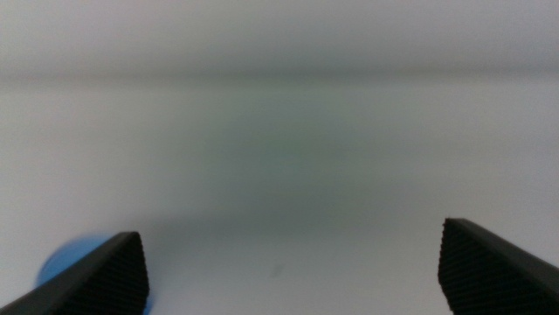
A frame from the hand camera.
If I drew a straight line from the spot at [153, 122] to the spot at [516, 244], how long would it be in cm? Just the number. 41
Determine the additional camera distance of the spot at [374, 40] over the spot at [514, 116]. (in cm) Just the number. 13
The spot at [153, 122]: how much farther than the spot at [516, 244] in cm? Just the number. 13
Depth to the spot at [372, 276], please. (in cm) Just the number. 34
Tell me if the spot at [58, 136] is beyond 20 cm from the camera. yes
